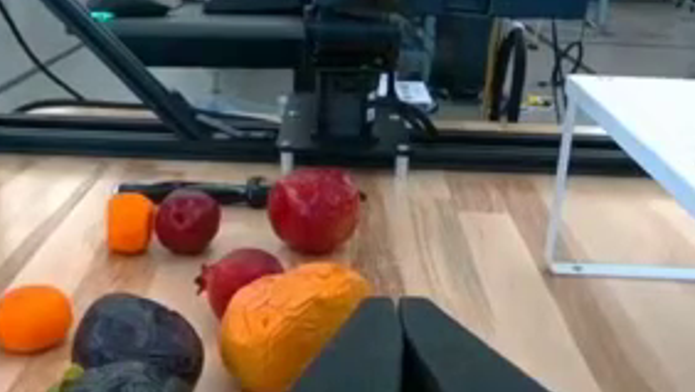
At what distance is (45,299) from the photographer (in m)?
0.434

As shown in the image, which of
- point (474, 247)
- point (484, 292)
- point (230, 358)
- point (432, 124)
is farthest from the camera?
point (432, 124)

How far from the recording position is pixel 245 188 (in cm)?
65.3

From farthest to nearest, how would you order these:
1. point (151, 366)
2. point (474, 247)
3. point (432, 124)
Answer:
point (432, 124) > point (474, 247) > point (151, 366)

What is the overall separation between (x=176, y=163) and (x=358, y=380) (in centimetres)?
69.0

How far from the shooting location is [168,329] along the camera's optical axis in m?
0.370

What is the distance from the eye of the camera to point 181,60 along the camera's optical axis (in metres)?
1.129

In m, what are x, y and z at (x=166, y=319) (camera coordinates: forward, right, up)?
(0.373, -0.085, -0.058)

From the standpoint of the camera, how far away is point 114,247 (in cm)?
54.7

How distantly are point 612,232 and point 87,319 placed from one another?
0.425 meters

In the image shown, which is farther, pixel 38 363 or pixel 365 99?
pixel 365 99

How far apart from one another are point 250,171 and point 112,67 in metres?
0.158

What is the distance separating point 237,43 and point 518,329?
751mm

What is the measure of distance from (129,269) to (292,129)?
0.927 ft

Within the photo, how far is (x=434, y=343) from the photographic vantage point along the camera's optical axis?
0.089 meters

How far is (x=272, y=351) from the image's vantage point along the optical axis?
391 mm

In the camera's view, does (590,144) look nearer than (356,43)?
No

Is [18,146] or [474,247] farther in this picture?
[18,146]

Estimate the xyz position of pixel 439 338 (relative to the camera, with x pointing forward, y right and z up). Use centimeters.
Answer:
(9.1, 1.0, -1.6)

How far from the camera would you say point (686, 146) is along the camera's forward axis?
1.266 feet

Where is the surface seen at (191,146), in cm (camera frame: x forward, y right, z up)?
(75.2, -14.9, 4.6)

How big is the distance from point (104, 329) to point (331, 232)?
225mm

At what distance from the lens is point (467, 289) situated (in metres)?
0.533
